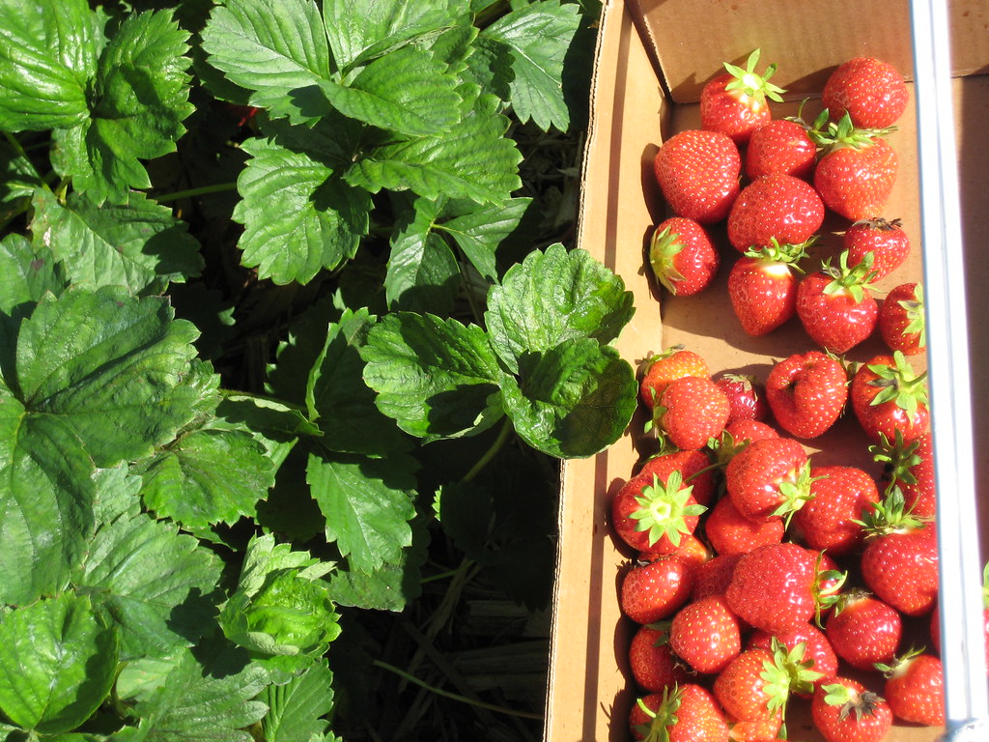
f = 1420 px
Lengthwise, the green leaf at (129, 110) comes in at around 7.2 centimetres.
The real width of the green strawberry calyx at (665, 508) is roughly 2.8 centimetres.
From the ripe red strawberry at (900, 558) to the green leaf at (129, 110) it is 31.5 centimetres.
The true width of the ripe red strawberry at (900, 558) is 2.7 centimetres.
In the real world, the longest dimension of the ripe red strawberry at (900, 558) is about 4.3 centimetres.
